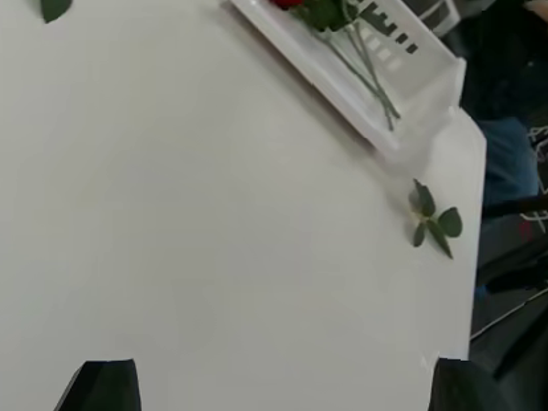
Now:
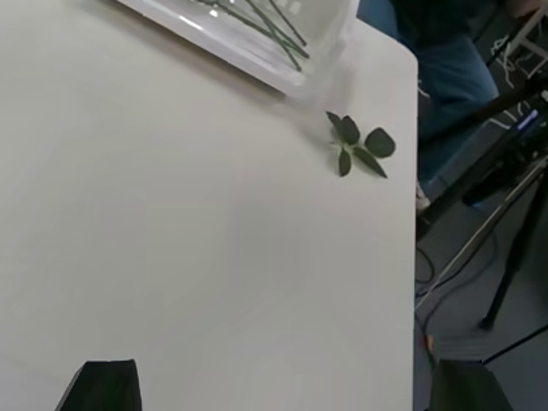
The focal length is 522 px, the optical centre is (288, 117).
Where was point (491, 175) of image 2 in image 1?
[521, 271]
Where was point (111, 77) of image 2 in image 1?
[233, 94]
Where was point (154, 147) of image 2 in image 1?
[262, 175]
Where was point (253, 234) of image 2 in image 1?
[337, 286]
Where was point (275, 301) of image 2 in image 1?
[349, 361]
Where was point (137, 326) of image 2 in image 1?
[233, 355]
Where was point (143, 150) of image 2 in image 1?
[253, 176]
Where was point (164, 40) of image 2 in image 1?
[280, 68]
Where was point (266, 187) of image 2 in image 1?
[351, 241]
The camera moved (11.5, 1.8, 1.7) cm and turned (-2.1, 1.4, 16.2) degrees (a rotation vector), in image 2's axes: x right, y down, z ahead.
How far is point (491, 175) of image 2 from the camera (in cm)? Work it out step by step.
Same point in image 1: (521, 271)
Lens distortion: small
Without the rotation = (521, 271) rotated by (2.1, -1.4, -16.2) degrees = (535, 181)
Shift in x = 535 - 491 = 44 px
Pixels from centre = 535 - 288 = 247 px
Depth = (focal length * move right - pixels from centre * move ahead) / shift = (522 * 11.5 - 247 * 1.7) / 44 = (6003 - 419.9) / 44 = 5583.1 / 44 = 126.9 cm
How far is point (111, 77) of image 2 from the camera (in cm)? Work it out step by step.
Same point in image 1: (233, 94)
Lens distortion: small
Without the rotation = (233, 94) rotated by (2.1, -1.4, -16.2) degrees = (213, 93)
Shift in x = 213 - 111 = 102 px
Pixels from centre = 213 - 288 = -75 px
Depth = (focal length * move right - pixels from centre * move ahead) / shift = (522 * 11.5 - (-75) * 1.7) / 102 = (6003 - (-127.5)) / 102 = 6130.5 / 102 = 60.1 cm
